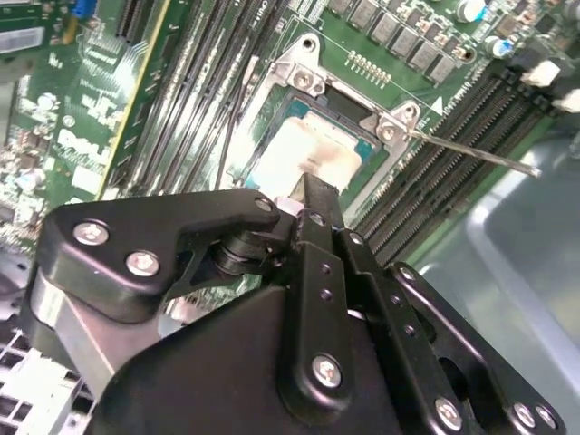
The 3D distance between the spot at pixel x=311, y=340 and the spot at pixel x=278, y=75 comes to 12.7 cm.
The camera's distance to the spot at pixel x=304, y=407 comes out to 5.8 cm.
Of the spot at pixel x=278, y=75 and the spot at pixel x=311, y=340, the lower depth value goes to the spot at pixel x=311, y=340.
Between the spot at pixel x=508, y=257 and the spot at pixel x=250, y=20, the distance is 15.7 cm.
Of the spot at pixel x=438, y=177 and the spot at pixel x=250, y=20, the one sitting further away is the spot at pixel x=438, y=177.
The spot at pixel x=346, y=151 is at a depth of 17.2 cm.
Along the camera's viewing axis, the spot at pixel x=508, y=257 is 16.6 cm out.
